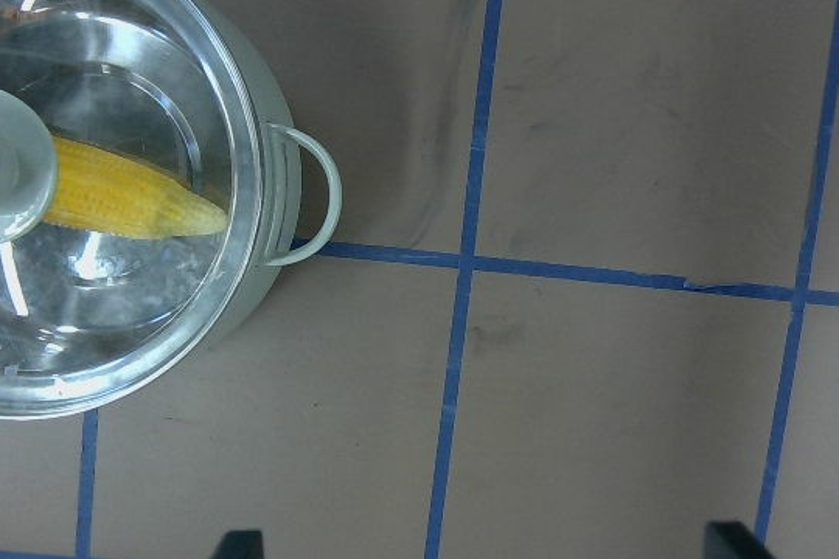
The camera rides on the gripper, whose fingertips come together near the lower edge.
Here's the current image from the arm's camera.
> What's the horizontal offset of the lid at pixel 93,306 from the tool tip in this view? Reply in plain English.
With respect to the gripper tips, the lateral displacement of the lid at pixel 93,306 is 202mm to the left.
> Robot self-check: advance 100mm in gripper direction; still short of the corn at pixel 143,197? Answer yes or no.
Yes
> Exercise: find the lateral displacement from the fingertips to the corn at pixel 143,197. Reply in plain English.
The lateral shift required before the jaws line up with the corn at pixel 143,197 is 166mm to the left.
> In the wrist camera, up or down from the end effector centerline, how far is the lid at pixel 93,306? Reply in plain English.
In the wrist camera image, the vertical offset of the lid at pixel 93,306 from the gripper's pointing line is 17mm up.
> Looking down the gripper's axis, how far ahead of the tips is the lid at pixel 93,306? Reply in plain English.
The approach depth from the fingertips to the lid at pixel 93,306 is about 254mm.
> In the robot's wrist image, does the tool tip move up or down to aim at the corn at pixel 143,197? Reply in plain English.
To aim directly at the corn at pixel 143,197, the end effector must shift, in its own camera frame, up.
